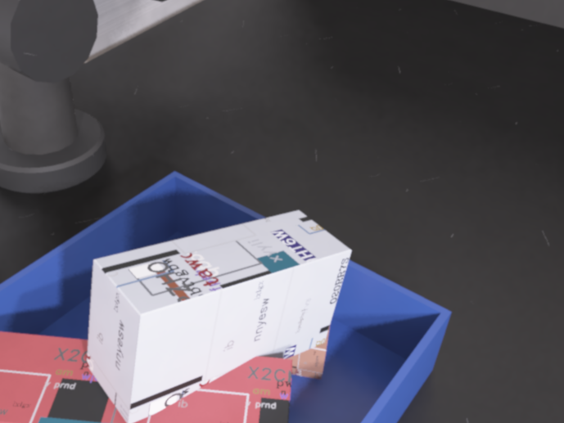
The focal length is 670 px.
- camera range to the box near (82, 421): 43.0 centimeters
- line length the box near (82, 421) to pixel (30, 15): 39.0 centimeters
- measured depth of pixel (30, 15): 62.4 centimeters
- pixel (408, 126) range from camera: 90.8 centimeters
- pixel (319, 412) depth: 54.1 centimeters
- viewer distance to pixel (353, 417): 54.0 centimeters
- sensor-to-pixel (139, 217) distance: 63.7 centimeters
